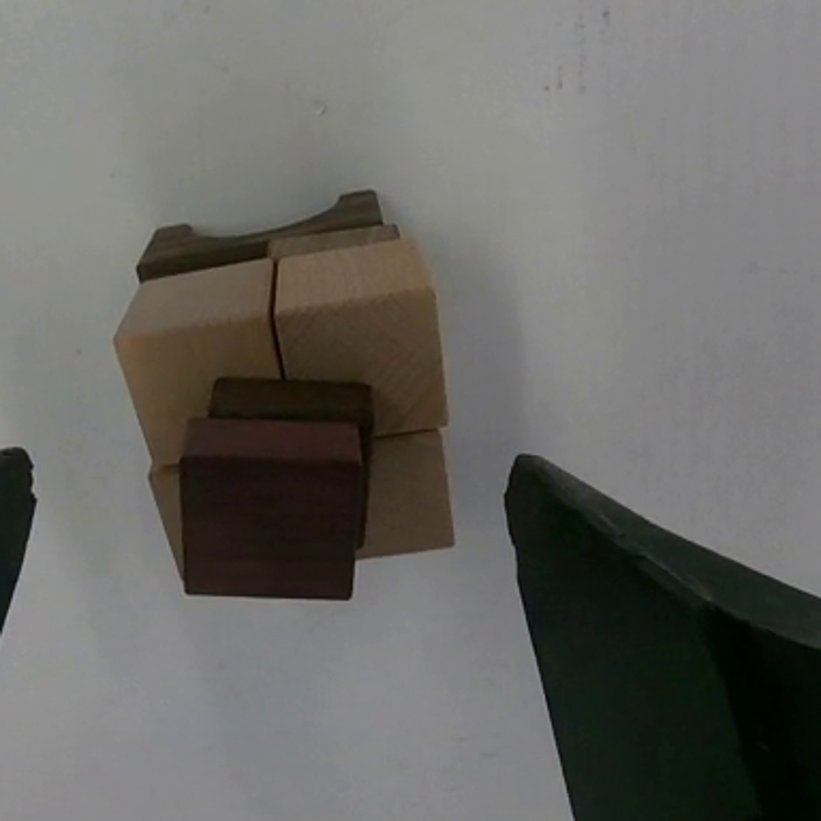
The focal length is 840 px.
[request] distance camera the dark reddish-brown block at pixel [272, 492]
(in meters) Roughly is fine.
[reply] Roughly 0.14 m
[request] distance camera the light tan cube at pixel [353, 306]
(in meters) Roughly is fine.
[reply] Roughly 0.16 m
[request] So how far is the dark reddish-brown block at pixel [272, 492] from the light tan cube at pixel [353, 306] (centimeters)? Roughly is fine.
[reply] Roughly 4 cm
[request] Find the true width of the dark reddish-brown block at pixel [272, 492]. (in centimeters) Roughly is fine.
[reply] Roughly 3 cm
